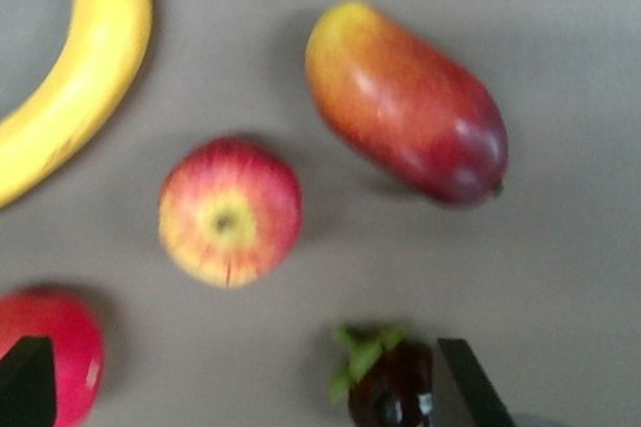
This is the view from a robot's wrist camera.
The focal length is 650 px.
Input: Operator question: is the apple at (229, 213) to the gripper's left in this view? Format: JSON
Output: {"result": true}
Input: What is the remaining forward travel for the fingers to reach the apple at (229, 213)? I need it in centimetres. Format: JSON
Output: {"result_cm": 13.5}
